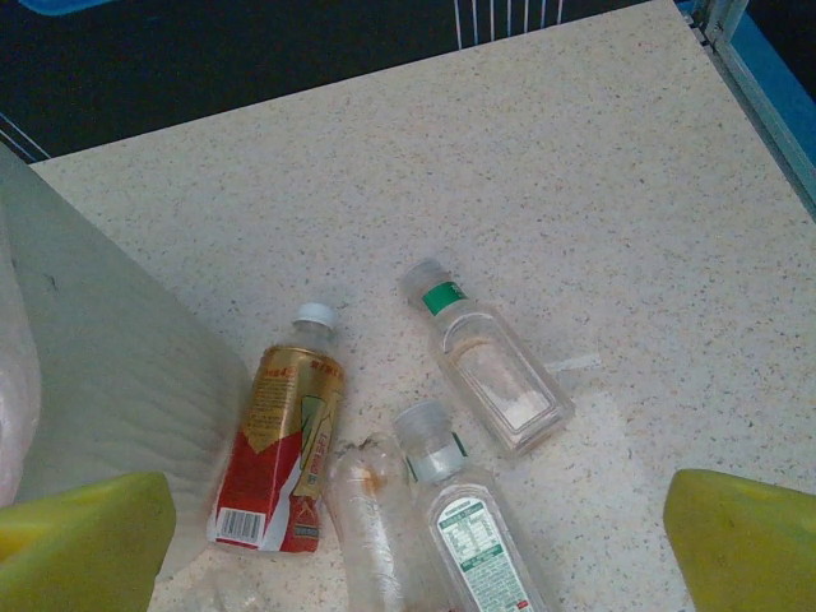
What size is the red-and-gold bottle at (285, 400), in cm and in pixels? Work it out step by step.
True span ≈ 17.3 cm
Endpoints: (260, 549), (302, 308)
Apparent span = sqrt((302 - 260)^2 + (549 - 308)^2) = 245 px
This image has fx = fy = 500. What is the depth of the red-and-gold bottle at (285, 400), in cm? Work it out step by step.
Depth = focal length * true span / apparent span = 500 * 17.3 / 245 = 35.3 cm
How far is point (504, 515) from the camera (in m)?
0.301
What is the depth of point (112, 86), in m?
0.526
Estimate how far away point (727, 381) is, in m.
0.362
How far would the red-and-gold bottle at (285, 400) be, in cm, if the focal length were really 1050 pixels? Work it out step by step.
Depth = focal length * true span / apparent span = 1050 * 17.3 / 245 = 74.1 cm
